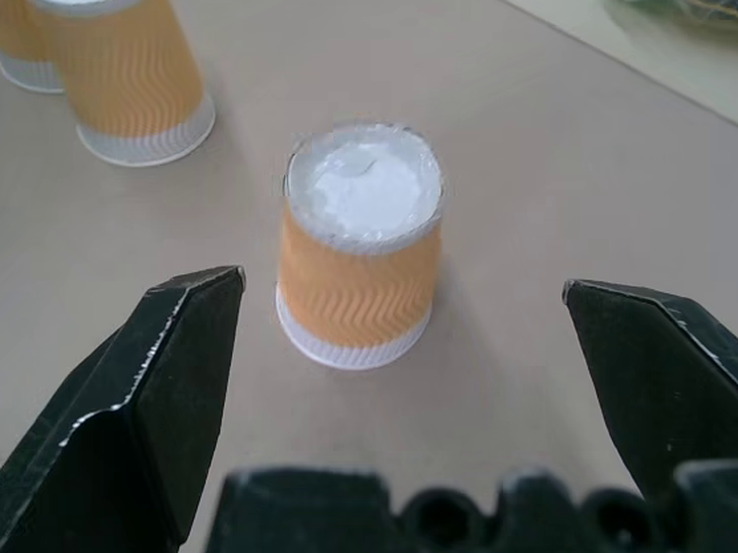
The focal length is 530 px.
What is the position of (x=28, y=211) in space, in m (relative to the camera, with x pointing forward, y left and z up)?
(0.251, 0.165, 0.032)

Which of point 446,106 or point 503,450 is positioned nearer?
point 503,450

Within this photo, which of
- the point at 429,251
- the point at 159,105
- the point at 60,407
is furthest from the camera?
the point at 159,105

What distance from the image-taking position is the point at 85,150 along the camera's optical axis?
0.272 m

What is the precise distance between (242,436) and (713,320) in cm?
17.8

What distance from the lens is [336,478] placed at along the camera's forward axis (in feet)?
0.173

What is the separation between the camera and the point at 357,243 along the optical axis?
0.550 feet

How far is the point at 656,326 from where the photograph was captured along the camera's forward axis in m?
0.075

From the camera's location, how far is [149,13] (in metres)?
0.221

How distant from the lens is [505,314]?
24.5cm

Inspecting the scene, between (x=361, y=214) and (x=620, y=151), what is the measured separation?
0.207 metres

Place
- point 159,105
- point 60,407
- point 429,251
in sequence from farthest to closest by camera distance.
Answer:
point 159,105
point 429,251
point 60,407

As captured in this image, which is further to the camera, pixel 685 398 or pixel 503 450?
pixel 503 450

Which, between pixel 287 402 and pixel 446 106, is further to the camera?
pixel 446 106

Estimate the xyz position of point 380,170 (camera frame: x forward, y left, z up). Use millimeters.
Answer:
(177, -4, 36)

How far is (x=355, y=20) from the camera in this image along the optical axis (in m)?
0.342

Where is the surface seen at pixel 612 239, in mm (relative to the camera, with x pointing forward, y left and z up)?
(271, -126, 20)

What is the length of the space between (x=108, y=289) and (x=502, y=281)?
0.600 feet

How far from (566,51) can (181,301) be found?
1.139ft

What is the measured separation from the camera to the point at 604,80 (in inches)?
13.01

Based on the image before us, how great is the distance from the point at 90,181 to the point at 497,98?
0.233 m

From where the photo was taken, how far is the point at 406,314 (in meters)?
0.212
